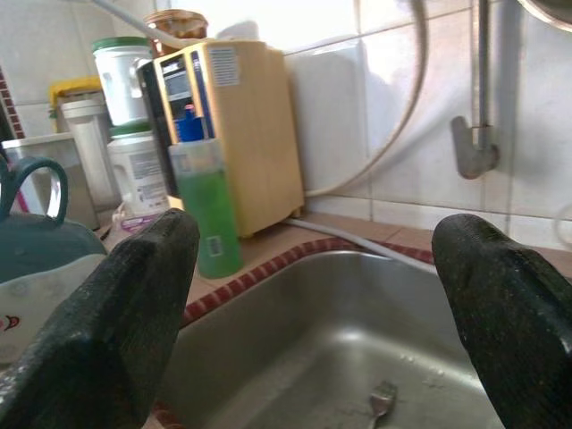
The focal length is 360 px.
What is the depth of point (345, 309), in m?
0.520
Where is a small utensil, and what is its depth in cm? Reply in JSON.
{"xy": [382, 400], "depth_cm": 43.7}
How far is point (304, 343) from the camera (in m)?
0.512
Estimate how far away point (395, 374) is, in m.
0.468
